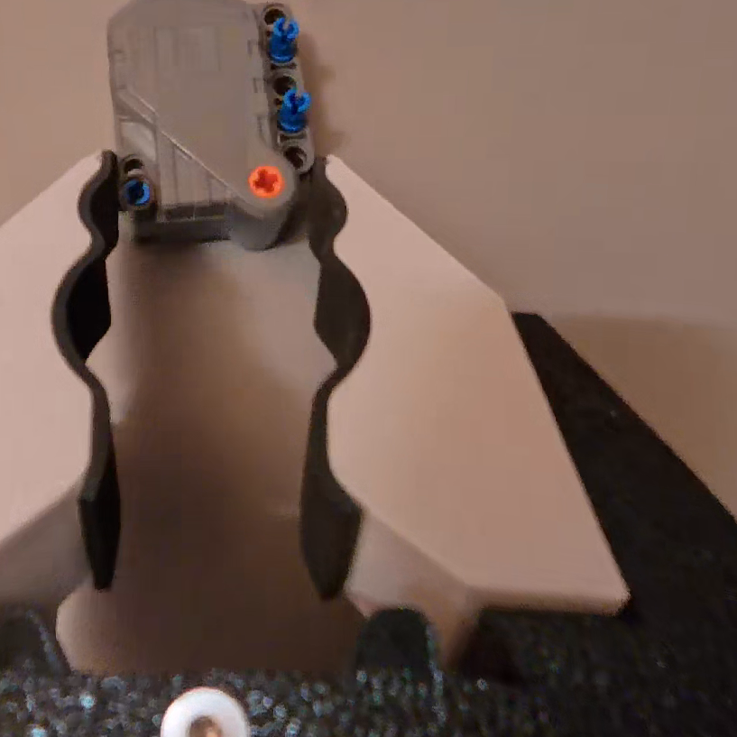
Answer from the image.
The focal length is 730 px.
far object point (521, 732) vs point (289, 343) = point (289, 343)
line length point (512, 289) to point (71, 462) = 10.7 centimeters
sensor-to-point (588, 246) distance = 16.0 centimeters
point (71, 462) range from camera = 7.2 centimeters
